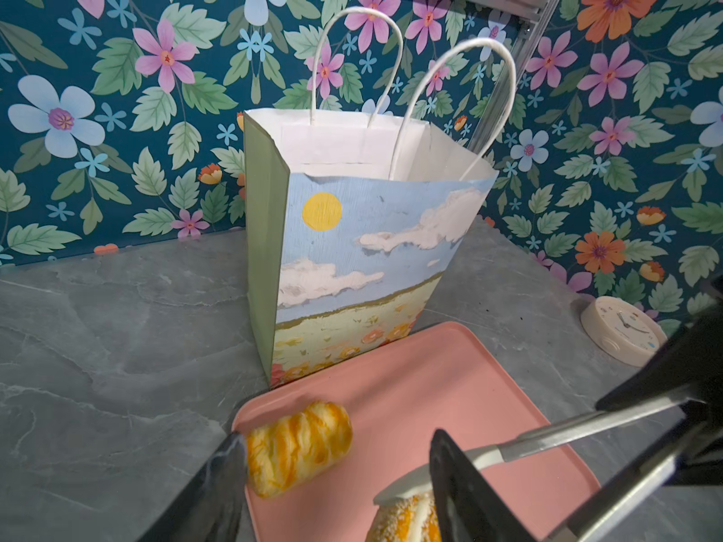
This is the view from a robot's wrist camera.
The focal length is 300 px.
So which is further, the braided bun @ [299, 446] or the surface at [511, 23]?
The surface at [511, 23] is more distant.
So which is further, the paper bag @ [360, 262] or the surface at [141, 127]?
The surface at [141, 127] is more distant.
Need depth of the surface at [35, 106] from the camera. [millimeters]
Roughly 332 millimeters.
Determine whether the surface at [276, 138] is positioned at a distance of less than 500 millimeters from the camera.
yep
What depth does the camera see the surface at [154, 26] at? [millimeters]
It's about 355 millimeters away.
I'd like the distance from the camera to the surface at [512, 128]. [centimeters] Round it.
78 centimeters, roughly.
